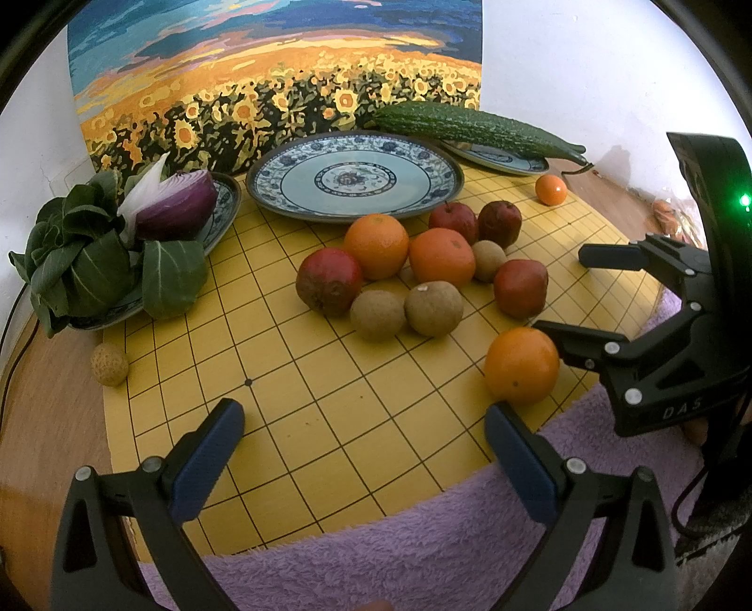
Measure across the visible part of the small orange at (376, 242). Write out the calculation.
Actual size ≈ 3.4 cm
Opposite edges: (359, 219), (398, 271)
Size in pixels = √((398 − 359)² + (271 − 219)²) = 65 px
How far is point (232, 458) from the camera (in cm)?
10.0
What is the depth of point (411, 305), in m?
0.12
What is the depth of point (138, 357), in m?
0.13
